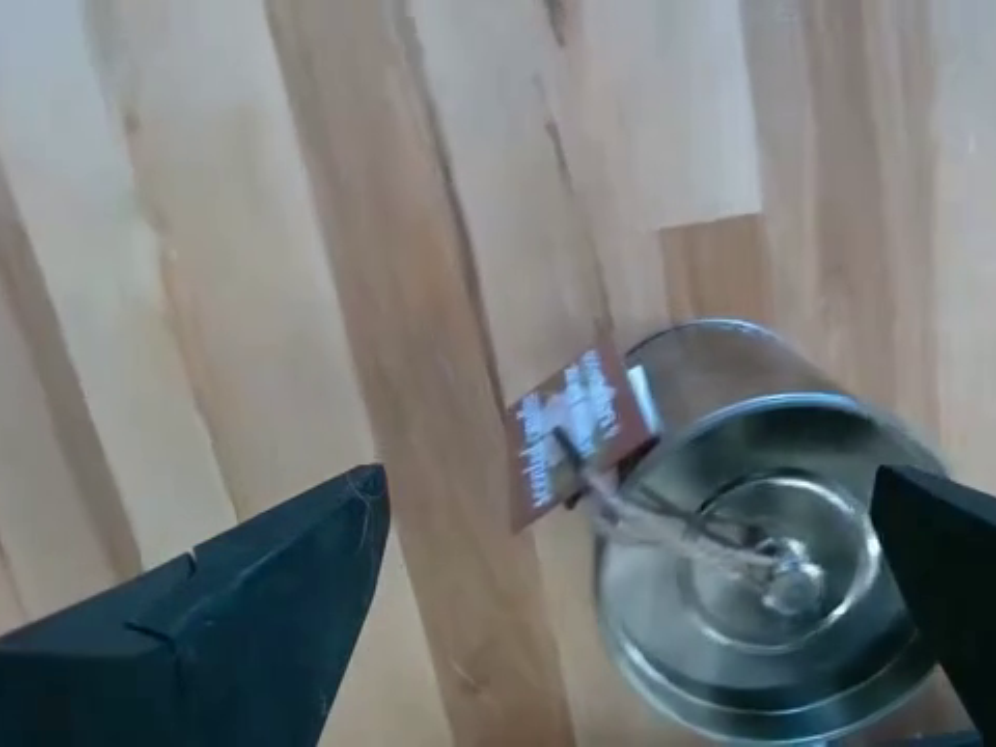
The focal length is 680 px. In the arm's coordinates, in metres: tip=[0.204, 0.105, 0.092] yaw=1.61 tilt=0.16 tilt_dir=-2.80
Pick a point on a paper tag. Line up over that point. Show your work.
Paper tag: at (582, 430)
Where the gripper would land: (642, 458)
Offset right in the image ~ -0.012 m
Offset up in the image ~ 0.000 m
Image right, in the arm's axes = (cos(yaw), sin(yaw)) = (cos(1.61), sin(1.61)) = (-0.039, 0.999)
Image up, in the arm's axes = (-sin(yaw), cos(yaw)) = (-0.999, -0.039)
Move = offset right * image right + offset up * image up = -0.012 * (-0.039, 0.999) + 0.000 * (-0.999, -0.039) = (0.000, -0.012) m
Goal = tip + move = (0.204, 0.105) + (0.000, -0.012) = (0.204, 0.093) m
Length of the move = sqrt(0.000**2 + (-0.012)**2) = 0.012 m
Lined up before moving (within 0.02 m)? 0.012 < 0.02, so yes
